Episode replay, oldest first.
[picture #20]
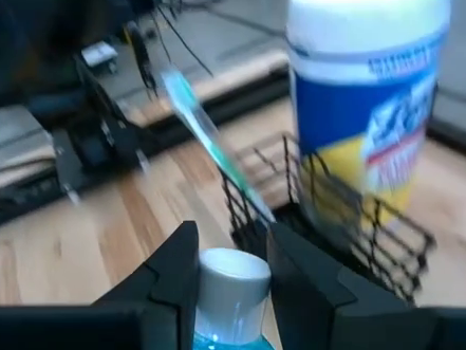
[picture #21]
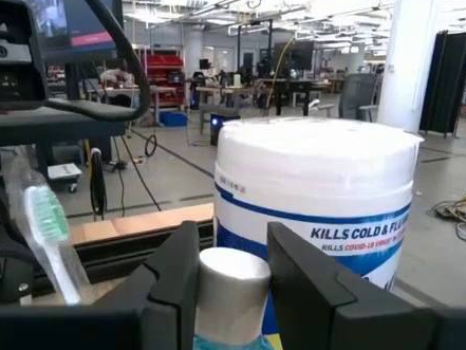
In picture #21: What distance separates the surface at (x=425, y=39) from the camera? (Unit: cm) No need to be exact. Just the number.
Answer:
545
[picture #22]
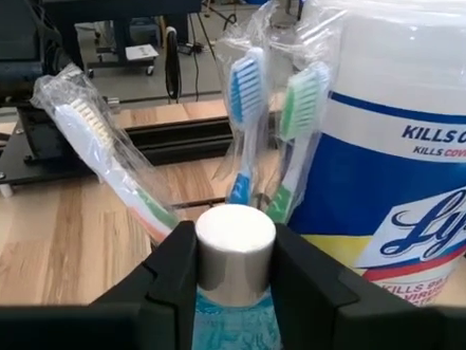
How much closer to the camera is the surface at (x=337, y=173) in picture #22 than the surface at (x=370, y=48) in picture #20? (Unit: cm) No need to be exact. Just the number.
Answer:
7
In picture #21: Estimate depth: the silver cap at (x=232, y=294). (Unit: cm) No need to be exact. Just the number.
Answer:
9
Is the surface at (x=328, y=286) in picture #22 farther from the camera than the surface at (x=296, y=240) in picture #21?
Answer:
no
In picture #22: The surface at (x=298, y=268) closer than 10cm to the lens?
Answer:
yes
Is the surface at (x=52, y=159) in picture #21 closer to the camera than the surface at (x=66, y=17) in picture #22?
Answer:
no
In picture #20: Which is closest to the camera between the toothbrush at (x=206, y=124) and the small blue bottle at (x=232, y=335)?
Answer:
small blue bottle
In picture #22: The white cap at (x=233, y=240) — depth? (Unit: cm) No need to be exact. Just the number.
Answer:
9
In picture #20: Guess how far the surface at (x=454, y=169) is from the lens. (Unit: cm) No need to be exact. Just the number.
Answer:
39
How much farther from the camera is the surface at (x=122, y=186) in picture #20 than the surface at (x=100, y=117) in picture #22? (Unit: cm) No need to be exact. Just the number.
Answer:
31
